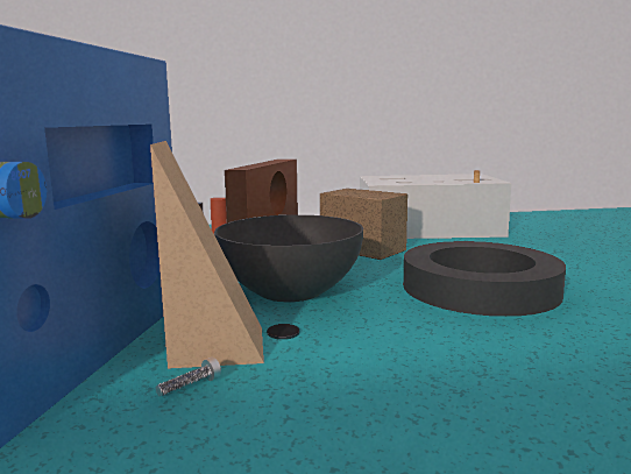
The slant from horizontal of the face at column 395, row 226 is 90 deg.
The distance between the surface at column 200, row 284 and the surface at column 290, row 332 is 7.6 cm.
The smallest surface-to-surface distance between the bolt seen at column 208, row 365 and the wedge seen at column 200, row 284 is 0.9 cm.
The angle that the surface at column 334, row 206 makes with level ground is 90 deg.
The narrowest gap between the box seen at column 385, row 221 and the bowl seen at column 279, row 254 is 6.2 cm.
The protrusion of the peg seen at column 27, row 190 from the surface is 1.3 cm.
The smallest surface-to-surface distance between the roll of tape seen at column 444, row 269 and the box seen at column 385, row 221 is 4.8 cm.
